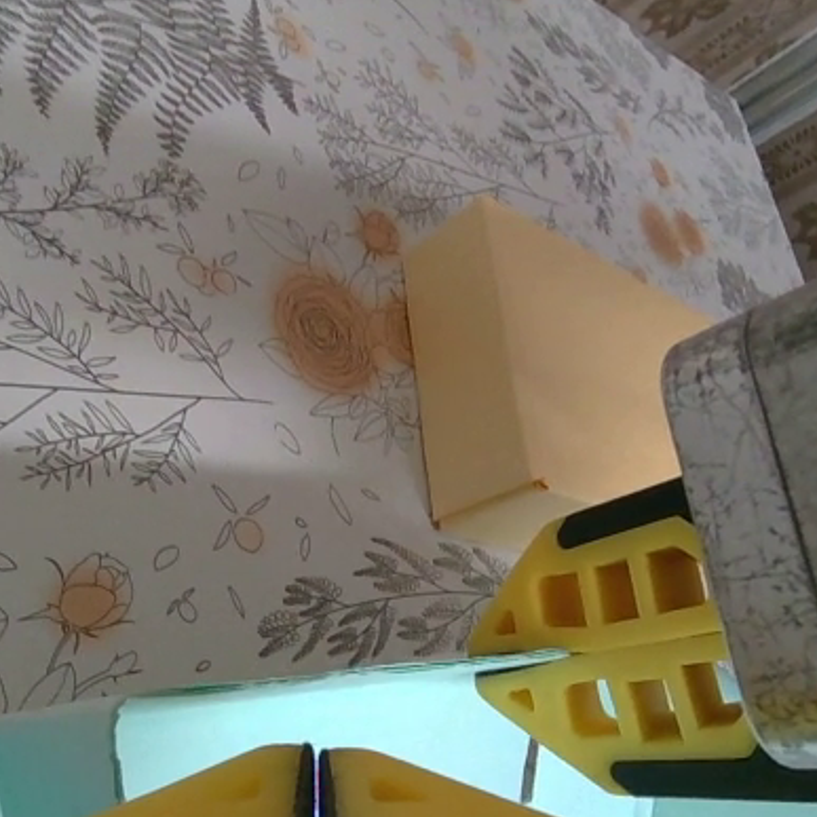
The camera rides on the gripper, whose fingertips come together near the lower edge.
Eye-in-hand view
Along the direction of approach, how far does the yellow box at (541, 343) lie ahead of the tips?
18.2 centimeters
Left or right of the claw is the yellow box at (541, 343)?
right
